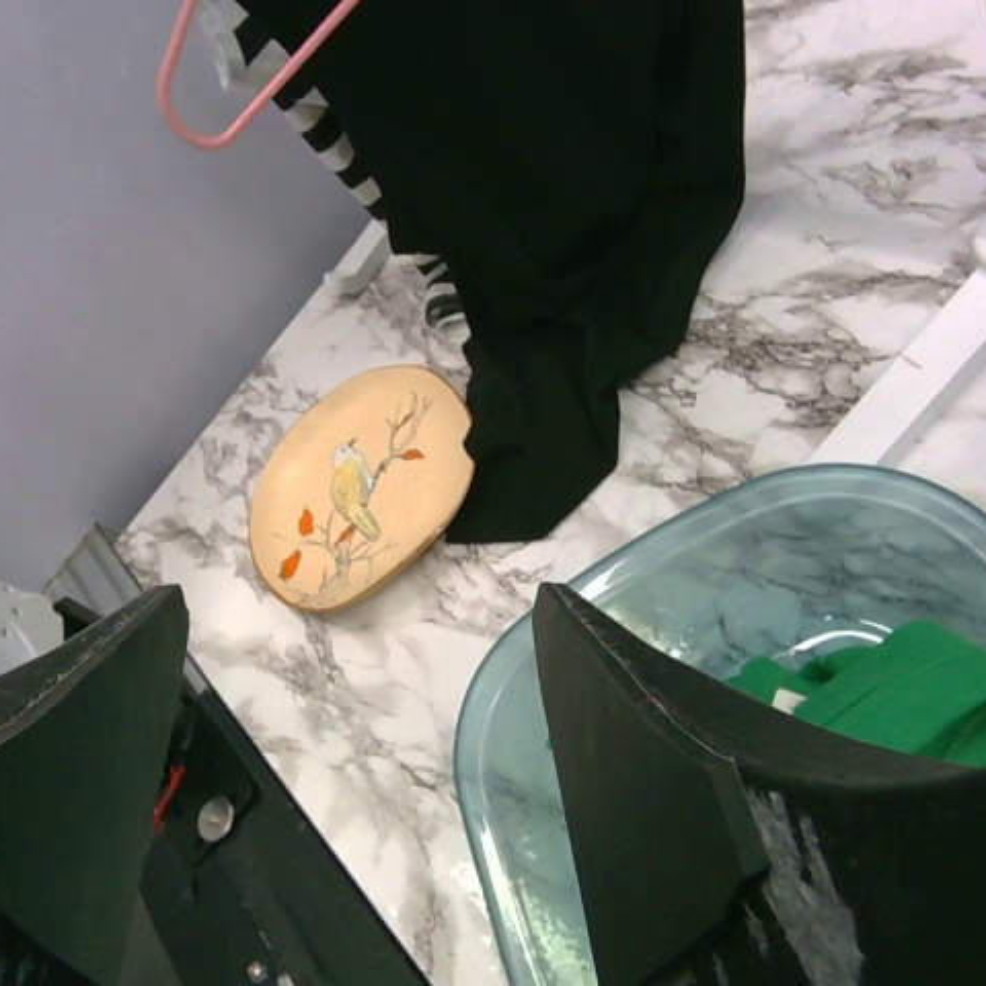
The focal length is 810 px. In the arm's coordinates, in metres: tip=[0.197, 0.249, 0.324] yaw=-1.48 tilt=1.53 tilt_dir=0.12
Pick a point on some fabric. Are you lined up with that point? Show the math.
Fabric: at (925, 693)
Going straight down, the gripper lands at: (754, 894)
Error right in the image ≈ 0.089 m
Error up in the image ≈ 0.034 m
Image right, in the arm's axes = (cos(yaw), sin(yaw)) = (cos(-1.48), sin(-1.48)) = (0.091, -0.996)
Image up, in the arm's axes = (-sin(yaw), cos(yaw)) = (0.996, 0.091)
Move = error right × image right + error up × image up = 0.089 × (0.091, -0.996) + 0.034 × (0.996, 0.091) = (0.042, -0.086) m
Goal = tip + move = (0.197, 0.249) + (0.042, -0.086) = (0.239, 0.163) m
Distance to move = √(0.042² + (-0.086)²) = 0.096 m
Lined up (within 0.02 m)? 0.096 ≥ 0.02, so no
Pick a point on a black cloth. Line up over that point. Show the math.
Black cloth: at (551, 148)
Going straight down, the gripper lands at: (754, 894)
Error right in the image ≈ 0.021 m (measured parallel to the ground, though from here the point appears left of the landing spot)
Error up in the image ≈ 0.379 m
Image right, in the arm's axes = (cos(yaw), sin(yaw)) = (cos(-1.48), sin(-1.48)) = (0.091, -0.996)
Image up, in the arm's axes = (-sin(yaw), cos(yaw)) = (0.996, 0.091)
Move = error right × image right + error up × image up = 0.021 × (0.091, -0.996) + 0.379 × (0.996, 0.091) = (0.379, 0.014) m
Goal = tip + move = (0.197, 0.249) + (0.379, 0.014) = (0.576, 0.263) m
Distance to move = √(0.379² + 0.014²) = 0.379 m
Already lined up (within 0.02 m)? 0.379 ≥ 0.02, so no
